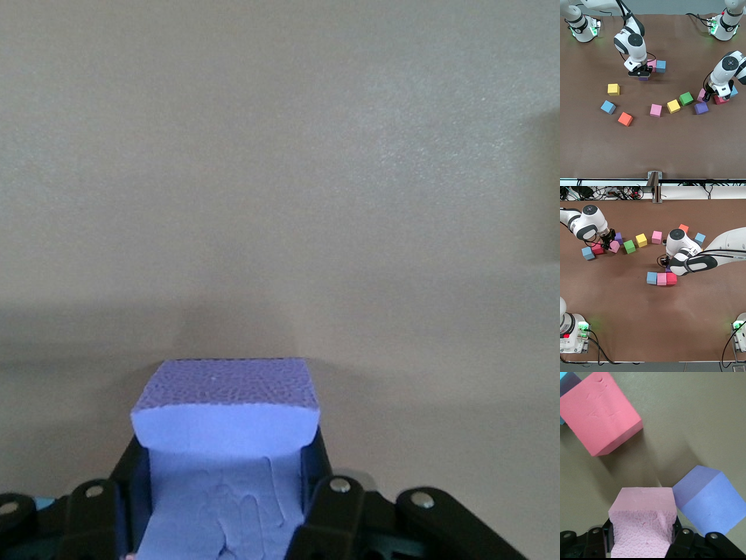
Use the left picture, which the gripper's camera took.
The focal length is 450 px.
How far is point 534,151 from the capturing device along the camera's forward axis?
193 millimetres

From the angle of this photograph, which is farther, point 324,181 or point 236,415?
point 324,181

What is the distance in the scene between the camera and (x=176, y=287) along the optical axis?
0.639 ft

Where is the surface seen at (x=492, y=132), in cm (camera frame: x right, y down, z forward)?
(8.9, -6.2, 19.2)

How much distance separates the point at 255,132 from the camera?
189mm

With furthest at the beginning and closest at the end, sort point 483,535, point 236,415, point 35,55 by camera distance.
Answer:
point 35,55 > point 236,415 > point 483,535

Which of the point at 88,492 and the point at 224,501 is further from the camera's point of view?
the point at 224,501

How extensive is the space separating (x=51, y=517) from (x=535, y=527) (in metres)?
0.210

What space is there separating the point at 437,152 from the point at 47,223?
0.168 metres

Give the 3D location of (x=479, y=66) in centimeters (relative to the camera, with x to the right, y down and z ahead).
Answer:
(8.2, -8.8, 18.9)

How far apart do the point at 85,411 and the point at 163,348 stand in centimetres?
4.7

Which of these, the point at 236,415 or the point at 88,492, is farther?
the point at 236,415

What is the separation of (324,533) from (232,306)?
0.384 feet

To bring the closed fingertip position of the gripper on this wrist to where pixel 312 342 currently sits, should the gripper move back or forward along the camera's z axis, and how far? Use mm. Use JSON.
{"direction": "forward", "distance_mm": 36}

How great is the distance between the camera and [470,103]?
0.625 feet

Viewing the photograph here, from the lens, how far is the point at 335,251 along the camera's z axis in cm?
19.5

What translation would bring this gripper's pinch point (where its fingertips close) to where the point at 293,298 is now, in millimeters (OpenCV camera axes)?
(24, -53, 34)

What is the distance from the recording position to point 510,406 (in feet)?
0.672

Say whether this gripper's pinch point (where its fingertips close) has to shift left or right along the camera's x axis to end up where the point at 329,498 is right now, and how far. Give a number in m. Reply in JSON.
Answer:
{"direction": "right", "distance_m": 0.031}

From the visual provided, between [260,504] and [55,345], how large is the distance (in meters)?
0.120

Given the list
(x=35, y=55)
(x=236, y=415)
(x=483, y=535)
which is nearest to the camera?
(x=483, y=535)

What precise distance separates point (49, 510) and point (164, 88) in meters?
0.157

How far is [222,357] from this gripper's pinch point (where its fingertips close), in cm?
4.5

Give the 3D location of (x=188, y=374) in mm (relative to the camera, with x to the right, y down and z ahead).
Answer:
(-33, 34, 163)

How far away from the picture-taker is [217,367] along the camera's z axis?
17.1cm

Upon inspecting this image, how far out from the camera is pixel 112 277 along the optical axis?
193 mm

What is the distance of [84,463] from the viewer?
7.96 inches
